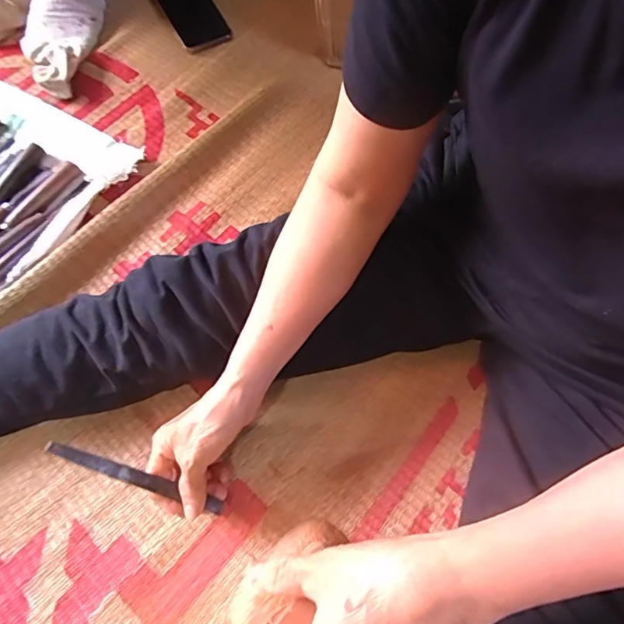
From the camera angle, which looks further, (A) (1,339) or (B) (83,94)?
(B) (83,94)

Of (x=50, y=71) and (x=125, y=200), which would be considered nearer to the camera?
(x=125, y=200)

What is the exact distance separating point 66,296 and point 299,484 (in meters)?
0.337

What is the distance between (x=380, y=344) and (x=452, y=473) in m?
0.151

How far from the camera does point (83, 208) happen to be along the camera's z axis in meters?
0.571

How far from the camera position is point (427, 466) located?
0.498 metres

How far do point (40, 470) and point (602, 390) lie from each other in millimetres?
535

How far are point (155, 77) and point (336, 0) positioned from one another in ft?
0.923

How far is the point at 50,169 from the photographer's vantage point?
60.2cm

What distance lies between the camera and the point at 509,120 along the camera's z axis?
22.5 centimetres

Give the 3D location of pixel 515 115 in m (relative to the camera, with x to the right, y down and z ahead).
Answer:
(0.100, -0.097, 0.222)

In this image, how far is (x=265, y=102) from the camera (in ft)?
2.109

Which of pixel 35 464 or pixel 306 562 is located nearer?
pixel 306 562

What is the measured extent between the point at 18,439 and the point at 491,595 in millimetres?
462

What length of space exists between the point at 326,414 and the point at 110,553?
24.1 cm

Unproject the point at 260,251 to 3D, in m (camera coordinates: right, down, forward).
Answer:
(-0.049, -0.058, 0.445)

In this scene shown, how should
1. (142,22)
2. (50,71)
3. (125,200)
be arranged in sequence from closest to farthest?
(125,200)
(50,71)
(142,22)

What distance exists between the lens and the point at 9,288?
53.2 cm

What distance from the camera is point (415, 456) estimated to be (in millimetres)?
502

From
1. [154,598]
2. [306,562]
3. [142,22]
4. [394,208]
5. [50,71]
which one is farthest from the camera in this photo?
[142,22]

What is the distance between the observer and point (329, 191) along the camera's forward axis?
37.6 centimetres

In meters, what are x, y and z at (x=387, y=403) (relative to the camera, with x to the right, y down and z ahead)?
(0.082, 0.098, 0.518)

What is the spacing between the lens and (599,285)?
279 mm
